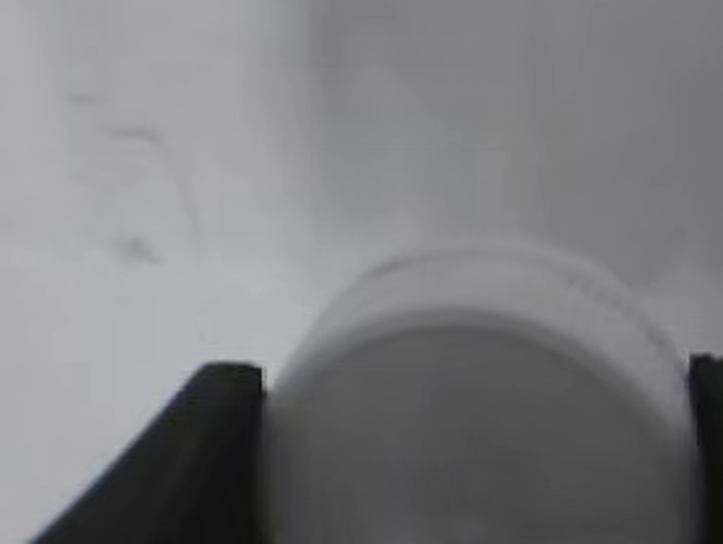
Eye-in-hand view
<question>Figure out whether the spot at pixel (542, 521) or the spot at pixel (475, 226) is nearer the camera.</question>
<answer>The spot at pixel (542, 521).</answer>
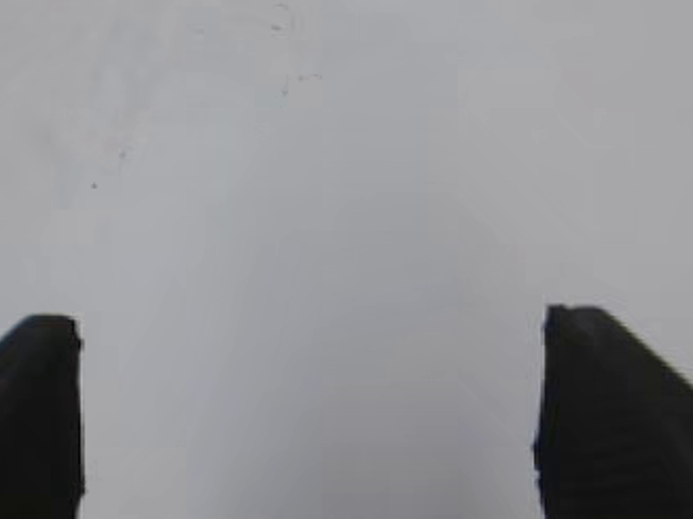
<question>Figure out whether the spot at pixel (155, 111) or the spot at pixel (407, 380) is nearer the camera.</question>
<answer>The spot at pixel (407, 380).</answer>
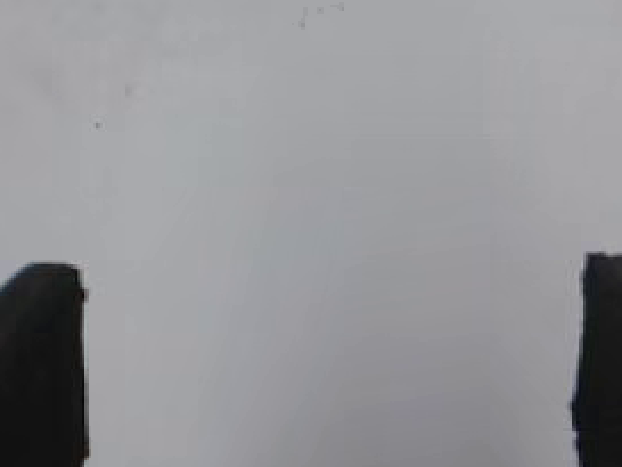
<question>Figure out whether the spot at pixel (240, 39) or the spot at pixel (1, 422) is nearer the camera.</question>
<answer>The spot at pixel (1, 422).</answer>
